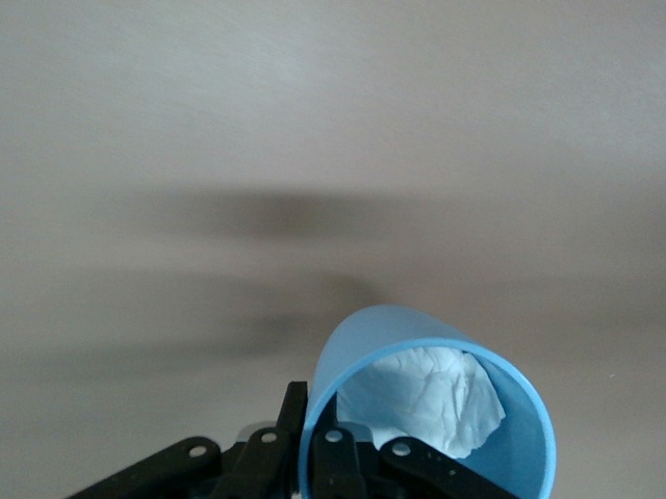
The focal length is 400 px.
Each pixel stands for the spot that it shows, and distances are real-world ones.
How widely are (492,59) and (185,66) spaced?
0.189 meters

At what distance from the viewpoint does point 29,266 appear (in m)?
0.250

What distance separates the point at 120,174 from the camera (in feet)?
0.794

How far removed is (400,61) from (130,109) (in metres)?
0.164

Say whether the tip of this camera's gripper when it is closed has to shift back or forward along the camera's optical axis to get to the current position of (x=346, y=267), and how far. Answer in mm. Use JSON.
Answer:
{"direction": "forward", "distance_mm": 120}

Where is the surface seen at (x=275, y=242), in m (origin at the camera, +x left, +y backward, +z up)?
(0.041, -0.270, 0.008)

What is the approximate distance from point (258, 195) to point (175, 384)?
151 mm

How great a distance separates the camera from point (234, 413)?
30.6 cm

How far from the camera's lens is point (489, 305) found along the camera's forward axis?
313mm

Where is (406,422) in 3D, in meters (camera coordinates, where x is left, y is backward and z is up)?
(-0.030, -0.170, -0.071)

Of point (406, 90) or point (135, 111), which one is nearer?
point (135, 111)

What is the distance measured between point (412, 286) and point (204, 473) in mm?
215

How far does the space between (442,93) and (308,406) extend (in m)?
0.214

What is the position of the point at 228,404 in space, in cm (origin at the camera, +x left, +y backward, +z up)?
(8.1, -30.3, -11.4)

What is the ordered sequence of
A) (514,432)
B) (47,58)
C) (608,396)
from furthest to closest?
(608,396) > (47,58) > (514,432)

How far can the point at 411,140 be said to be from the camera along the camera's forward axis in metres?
0.264

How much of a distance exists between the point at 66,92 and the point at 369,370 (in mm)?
224

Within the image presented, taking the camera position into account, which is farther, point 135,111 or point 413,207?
point 413,207

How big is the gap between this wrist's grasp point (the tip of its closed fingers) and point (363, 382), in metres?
0.025

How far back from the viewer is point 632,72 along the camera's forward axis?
27.4cm

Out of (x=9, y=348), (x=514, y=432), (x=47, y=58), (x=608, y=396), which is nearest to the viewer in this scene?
(x=514, y=432)

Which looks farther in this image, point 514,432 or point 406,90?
point 406,90

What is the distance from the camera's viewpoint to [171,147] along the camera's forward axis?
9.53 inches

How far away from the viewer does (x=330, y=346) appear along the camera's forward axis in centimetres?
18.5

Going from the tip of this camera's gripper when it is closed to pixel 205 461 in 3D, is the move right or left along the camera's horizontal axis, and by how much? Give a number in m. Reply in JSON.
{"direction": "left", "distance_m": 0.024}

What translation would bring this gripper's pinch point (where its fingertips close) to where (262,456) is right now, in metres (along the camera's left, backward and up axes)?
(0.009, 0.056, 0.008)

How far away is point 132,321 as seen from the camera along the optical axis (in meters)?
0.271
